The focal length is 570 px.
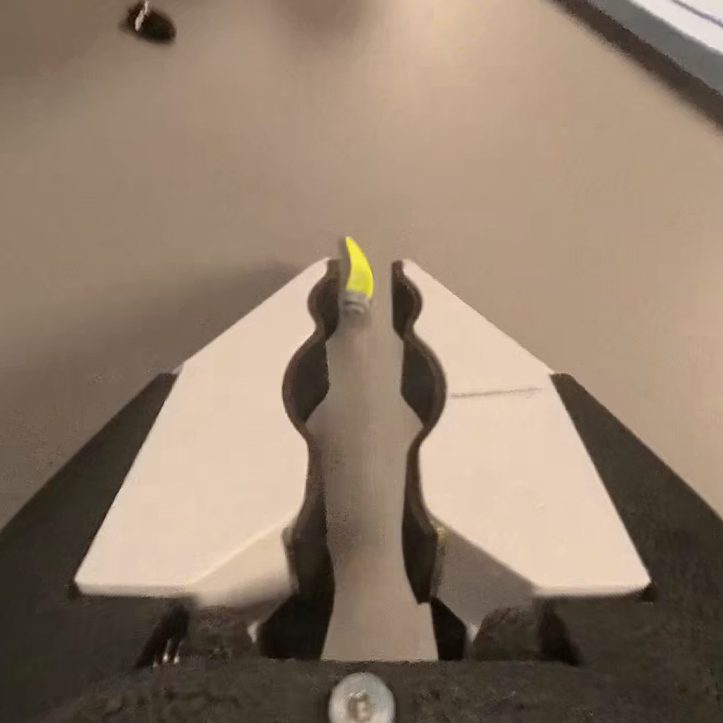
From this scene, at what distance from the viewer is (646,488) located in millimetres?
77

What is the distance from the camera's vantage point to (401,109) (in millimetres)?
162

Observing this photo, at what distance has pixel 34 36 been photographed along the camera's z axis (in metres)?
0.176

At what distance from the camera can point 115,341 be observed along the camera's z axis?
17.3 centimetres

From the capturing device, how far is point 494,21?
15.9 cm

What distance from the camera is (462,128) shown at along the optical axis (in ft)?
0.526

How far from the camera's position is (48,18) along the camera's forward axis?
17.5 cm
